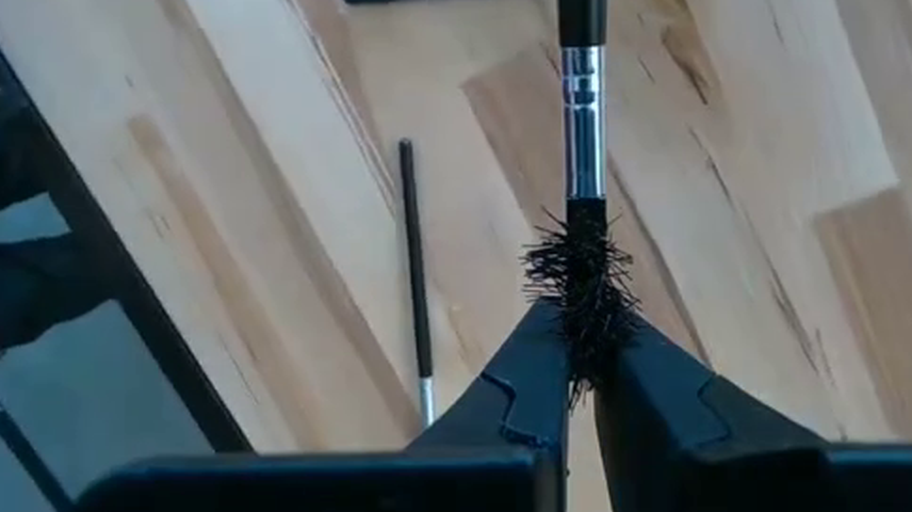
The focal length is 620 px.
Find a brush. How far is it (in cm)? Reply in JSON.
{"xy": [577, 266], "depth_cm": 9.5}
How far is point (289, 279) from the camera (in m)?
0.278
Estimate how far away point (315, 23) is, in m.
0.242
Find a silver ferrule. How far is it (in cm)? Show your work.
Location: (581, 57)
Endpoints: (582, 47), (585, 198)
Apparent span = √((585 − 582)² + (198 − 47)²) = 151 px
Actual span ≈ 2.2 cm
Distance = focal length × actual span / apparent span = 620 × 2.2 / 151 = 9.0 cm
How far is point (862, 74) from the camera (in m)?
0.213
